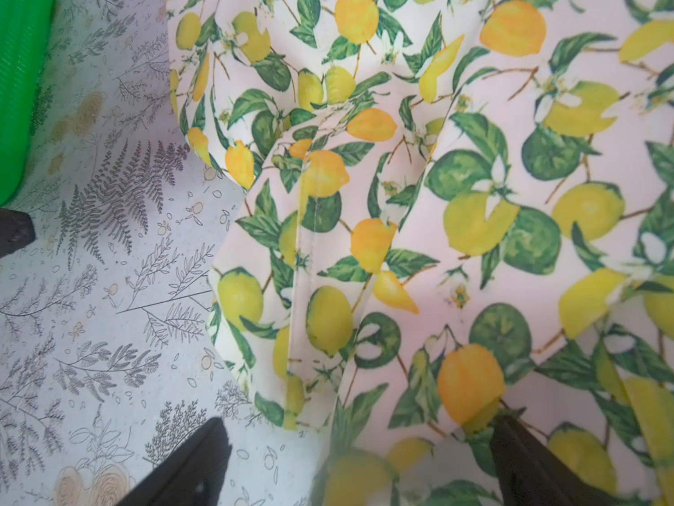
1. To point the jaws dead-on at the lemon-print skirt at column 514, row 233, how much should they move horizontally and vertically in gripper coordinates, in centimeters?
Shift 4.9 centimeters to the right and 5.3 centimeters up.
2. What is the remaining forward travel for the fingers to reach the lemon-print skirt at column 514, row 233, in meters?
0.030 meters from the fingertips.
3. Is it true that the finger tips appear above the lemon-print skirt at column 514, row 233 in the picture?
No.
